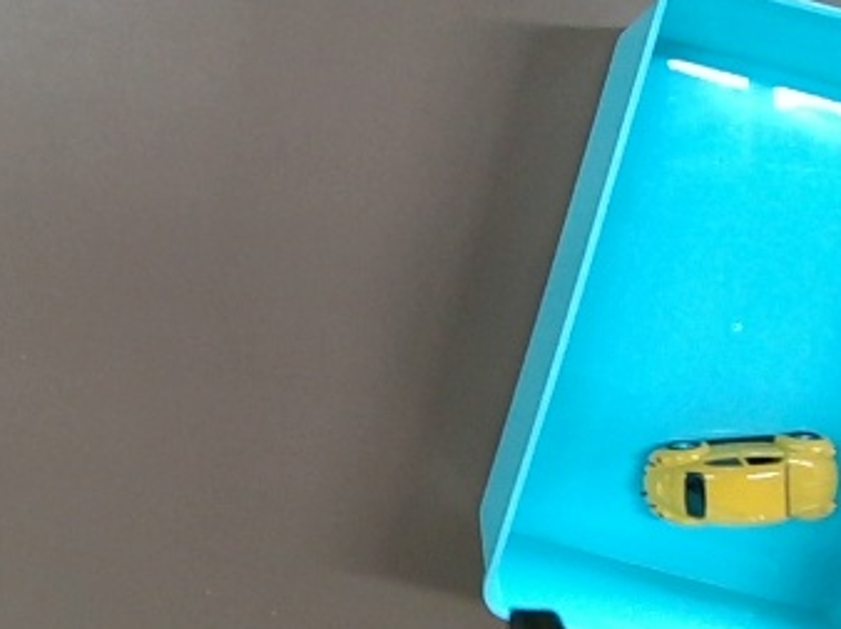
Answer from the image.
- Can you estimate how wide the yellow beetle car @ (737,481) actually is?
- About 1.8 inches
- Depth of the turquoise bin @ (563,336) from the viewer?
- About 18.1 inches
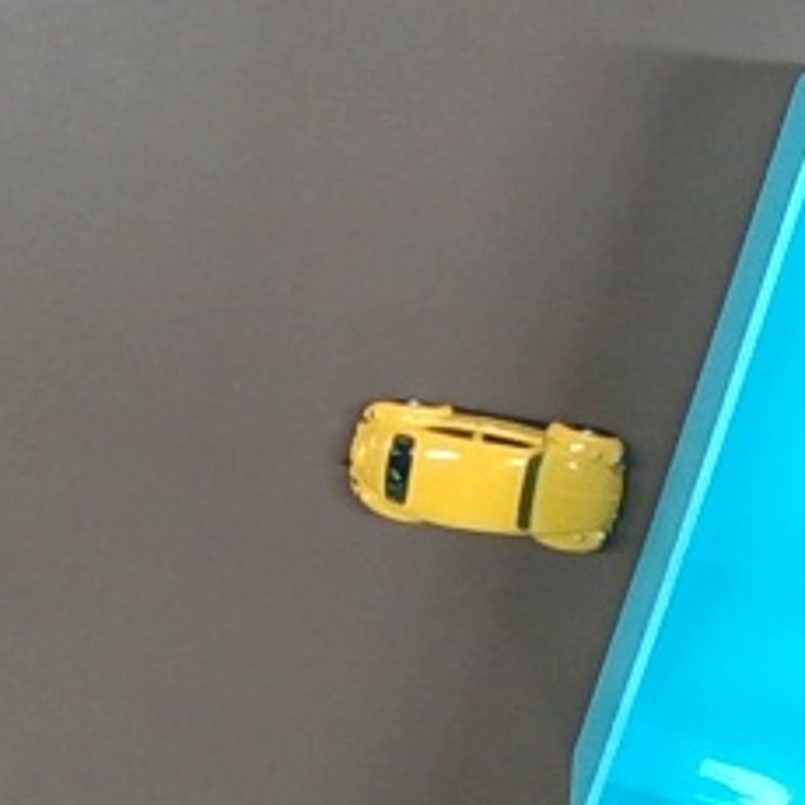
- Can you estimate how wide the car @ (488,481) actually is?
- About 1.8 inches
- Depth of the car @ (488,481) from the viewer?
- About 20.0 inches
